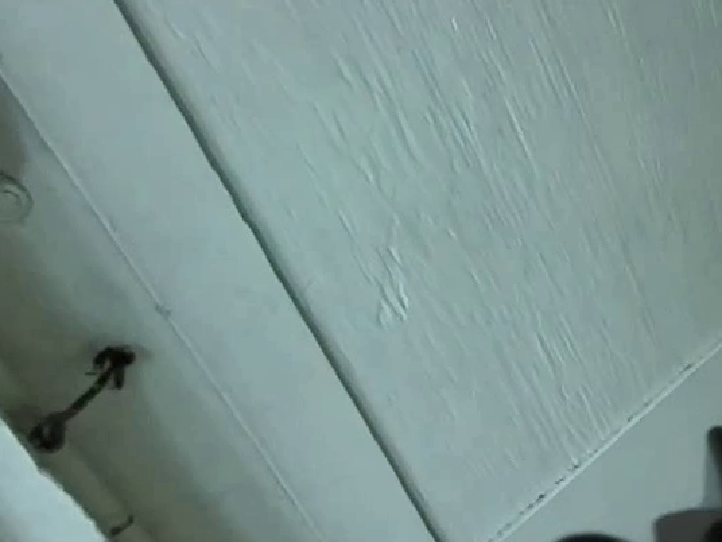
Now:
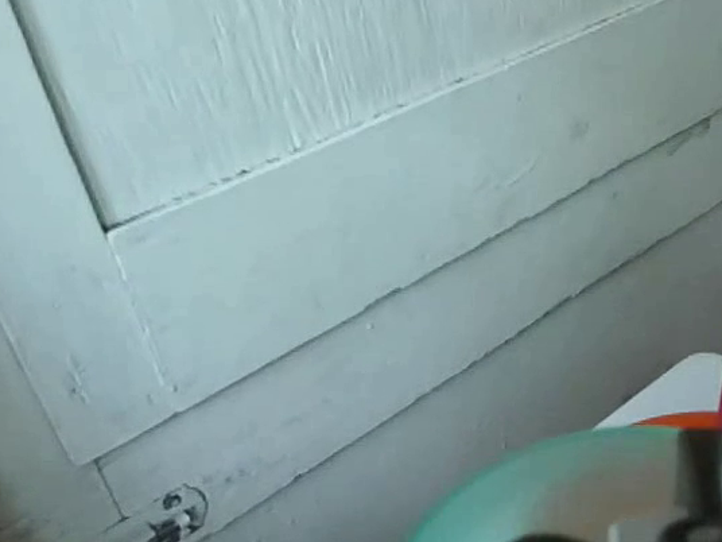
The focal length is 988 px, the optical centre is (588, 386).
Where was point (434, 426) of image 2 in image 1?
out of view
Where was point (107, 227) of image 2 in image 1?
out of view
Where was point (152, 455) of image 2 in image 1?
out of view
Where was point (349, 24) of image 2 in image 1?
[601, 365]
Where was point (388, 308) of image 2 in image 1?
out of view
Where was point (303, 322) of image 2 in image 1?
out of view
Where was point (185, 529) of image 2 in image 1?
out of view
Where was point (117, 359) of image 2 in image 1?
out of view
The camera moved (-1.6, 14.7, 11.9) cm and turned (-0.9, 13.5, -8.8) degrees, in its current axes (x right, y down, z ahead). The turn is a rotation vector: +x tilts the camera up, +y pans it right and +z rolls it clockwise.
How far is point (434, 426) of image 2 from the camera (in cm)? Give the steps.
In image 1: out of view, so can't triangulate
Estimated depth ≈ 65.9 cm
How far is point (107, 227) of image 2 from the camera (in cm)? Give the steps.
In image 1: out of view, so can't triangulate
Estimated depth ≈ 43.9 cm
